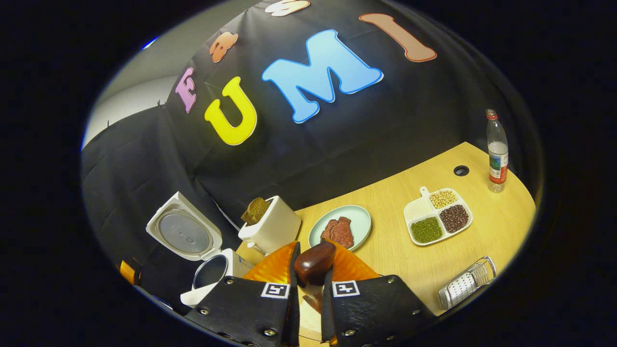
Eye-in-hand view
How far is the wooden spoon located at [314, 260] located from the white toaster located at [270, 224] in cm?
41.2
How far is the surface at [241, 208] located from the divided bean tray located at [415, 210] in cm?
90.8
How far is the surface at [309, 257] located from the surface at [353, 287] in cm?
3.9
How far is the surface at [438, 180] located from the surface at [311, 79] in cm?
54.4
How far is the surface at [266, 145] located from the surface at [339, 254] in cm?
58.3
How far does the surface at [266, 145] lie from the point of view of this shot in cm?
61.1
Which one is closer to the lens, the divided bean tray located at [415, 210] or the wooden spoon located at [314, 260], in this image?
wooden spoon
